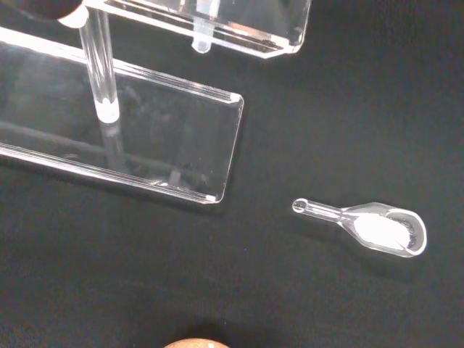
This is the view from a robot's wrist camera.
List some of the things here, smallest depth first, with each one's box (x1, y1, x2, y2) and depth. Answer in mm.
1. clear plastic tray: [84, 0, 311, 58]; 173 mm
2. clear plastic scoop: [292, 199, 427, 257]; 345 mm
3. clear plastic tray: [0, 28, 244, 204]; 350 mm

